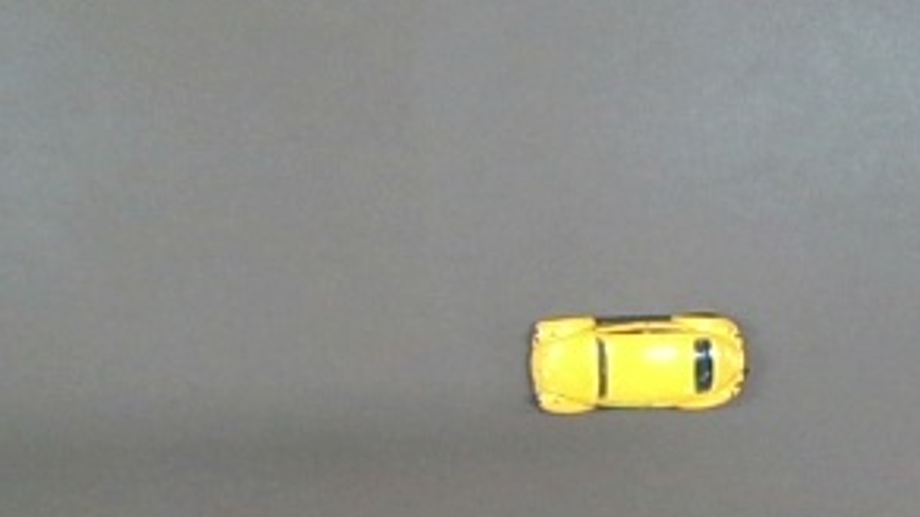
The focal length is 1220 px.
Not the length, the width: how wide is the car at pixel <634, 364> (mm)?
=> Roughly 43 millimetres.
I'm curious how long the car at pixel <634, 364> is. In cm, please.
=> around 10.5 centimetres
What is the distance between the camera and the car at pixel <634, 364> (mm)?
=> I'd estimate 583 millimetres.
